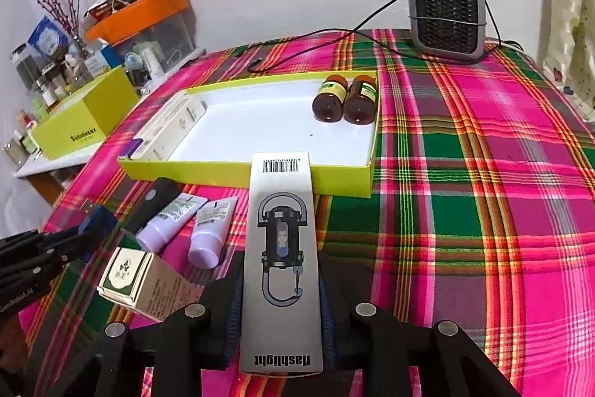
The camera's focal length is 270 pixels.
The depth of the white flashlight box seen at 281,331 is 9 cm.
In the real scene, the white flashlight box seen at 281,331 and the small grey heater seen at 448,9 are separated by 42 cm, point to point.
